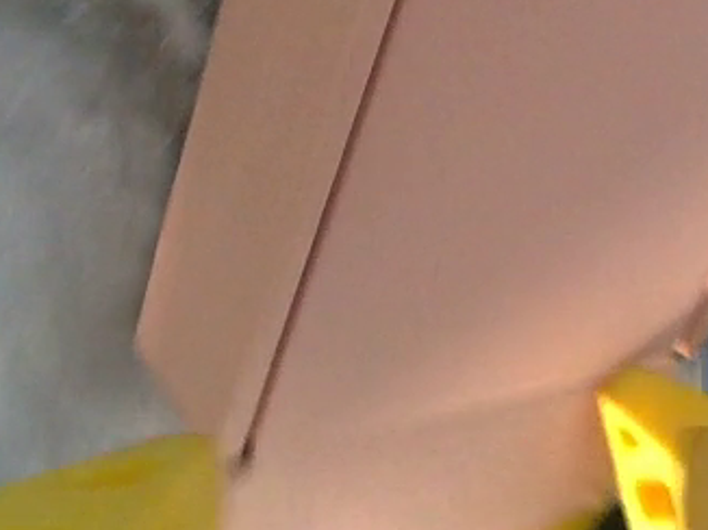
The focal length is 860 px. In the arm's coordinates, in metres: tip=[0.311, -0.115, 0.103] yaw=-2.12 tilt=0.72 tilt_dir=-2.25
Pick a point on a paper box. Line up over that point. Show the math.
Paper box: pixel (489, 179)
Where the gripper would land: (121, 167)
Offset right in the picture ~ 0.048 m
Offset up in the picture ~ -0.001 m
Picture right, in the arm's axes = (cos(yaw), sin(yaw)) = (cos(-2.12), sin(-2.12)) = (-0.522, -0.853)
Picture up, in the arm's axes = (-sin(yaw), cos(yaw)) = (0.853, -0.522)
Move = offset right * picture right + offset up * picture up = 0.048 * (-0.522, -0.853) + (-0.001) * (0.853, -0.522) = (-0.026, -0.040) m
Goal = tip + move = (0.311, -0.115) + (-0.026, -0.040) = (0.285, -0.155) m
Distance to move = sqrt((-0.026)**2 + (-0.040)**2) = 0.048 m
Lined up already (within 0.02 m)? 0.048 >= 0.02, so no
